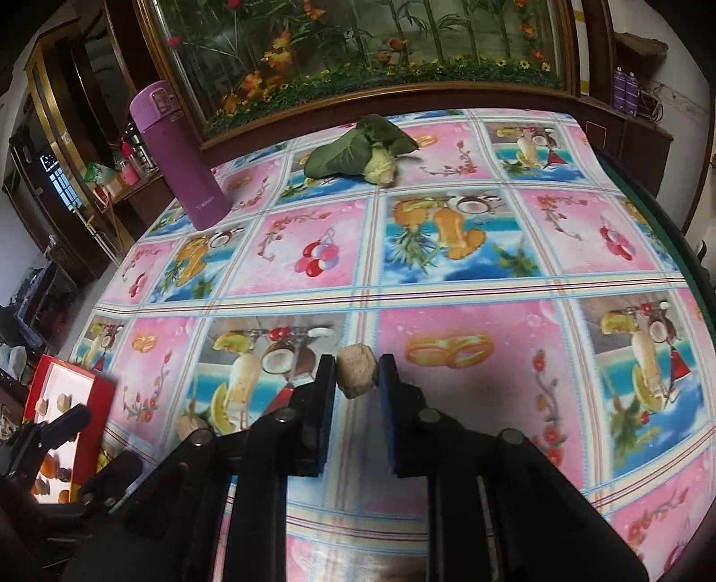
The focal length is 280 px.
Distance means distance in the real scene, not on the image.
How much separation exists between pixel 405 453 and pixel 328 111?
3.892 ft

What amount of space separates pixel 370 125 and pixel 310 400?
292mm

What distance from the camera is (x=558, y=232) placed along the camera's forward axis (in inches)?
7.57

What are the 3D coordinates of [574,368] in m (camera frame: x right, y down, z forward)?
(0.133, 0.044, 0.123)

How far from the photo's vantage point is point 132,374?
0.20 m

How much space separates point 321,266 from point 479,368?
0.481ft

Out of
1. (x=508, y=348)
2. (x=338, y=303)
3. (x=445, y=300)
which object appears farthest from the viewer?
(x=338, y=303)

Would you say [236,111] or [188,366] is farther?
[236,111]

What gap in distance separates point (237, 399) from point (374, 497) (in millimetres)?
110

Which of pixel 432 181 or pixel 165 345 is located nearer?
pixel 165 345

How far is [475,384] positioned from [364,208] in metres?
0.20

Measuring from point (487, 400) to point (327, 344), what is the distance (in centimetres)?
10.5

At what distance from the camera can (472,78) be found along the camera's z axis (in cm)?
77.1

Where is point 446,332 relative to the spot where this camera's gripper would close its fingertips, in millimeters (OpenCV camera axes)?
(56, -13, 35)

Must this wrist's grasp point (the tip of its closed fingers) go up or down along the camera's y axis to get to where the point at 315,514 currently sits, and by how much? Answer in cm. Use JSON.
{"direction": "down", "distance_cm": 8.0}

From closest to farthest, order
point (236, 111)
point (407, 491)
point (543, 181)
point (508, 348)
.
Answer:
point (407, 491) < point (508, 348) < point (543, 181) < point (236, 111)

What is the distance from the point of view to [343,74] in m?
0.88

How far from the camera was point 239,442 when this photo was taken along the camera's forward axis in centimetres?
6.9

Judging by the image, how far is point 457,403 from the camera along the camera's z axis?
135 millimetres

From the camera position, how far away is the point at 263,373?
6.89 inches

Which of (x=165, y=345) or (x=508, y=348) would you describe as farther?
(x=165, y=345)

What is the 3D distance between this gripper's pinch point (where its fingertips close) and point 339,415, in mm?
37

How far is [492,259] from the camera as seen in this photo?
191mm

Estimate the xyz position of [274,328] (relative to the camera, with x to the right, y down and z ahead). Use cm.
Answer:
(-5.9, 2.4, 19.7)

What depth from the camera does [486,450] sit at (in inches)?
2.60

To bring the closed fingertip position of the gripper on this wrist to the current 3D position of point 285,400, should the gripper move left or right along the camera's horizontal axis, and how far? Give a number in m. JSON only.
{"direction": "left", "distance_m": 0.044}

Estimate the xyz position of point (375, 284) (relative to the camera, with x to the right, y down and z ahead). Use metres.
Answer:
(0.015, -0.008, 0.203)
